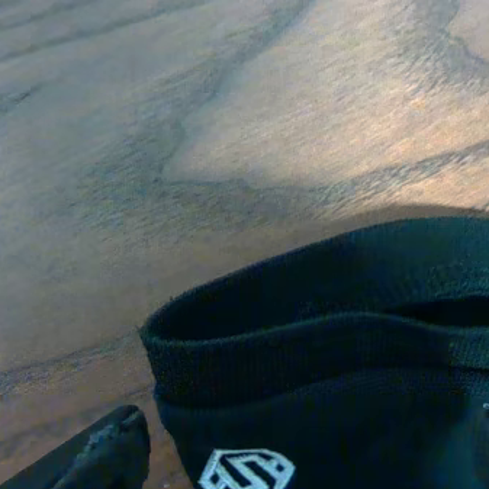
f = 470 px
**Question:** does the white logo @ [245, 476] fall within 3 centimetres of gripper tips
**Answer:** yep

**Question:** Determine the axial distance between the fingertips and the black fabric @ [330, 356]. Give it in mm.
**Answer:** 8 millimetres or so.

